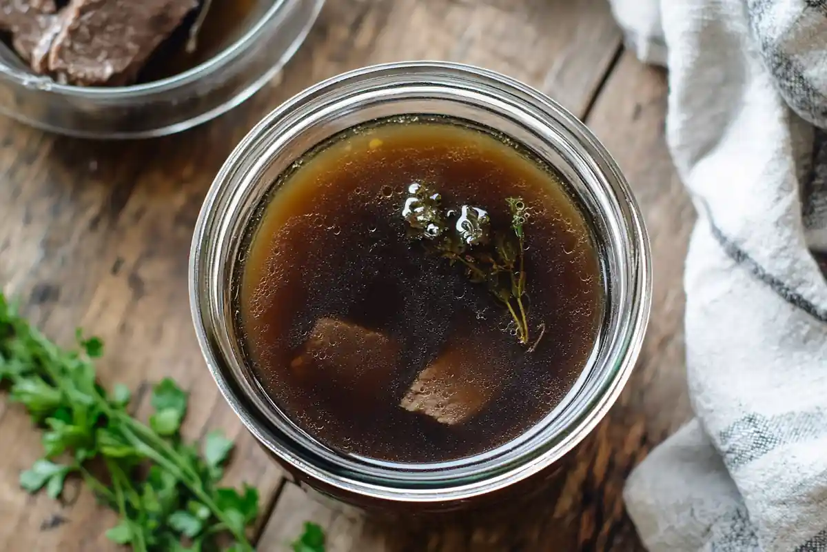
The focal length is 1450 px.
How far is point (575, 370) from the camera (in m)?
0.323
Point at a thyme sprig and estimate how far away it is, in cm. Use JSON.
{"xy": [476, 248], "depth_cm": 32.8}
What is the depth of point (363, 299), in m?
0.328
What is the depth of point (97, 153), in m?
0.397
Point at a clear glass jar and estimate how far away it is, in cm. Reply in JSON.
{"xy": [477, 108], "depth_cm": 34.1}
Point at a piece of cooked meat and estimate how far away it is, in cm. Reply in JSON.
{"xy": [346, 357], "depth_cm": 32.4}
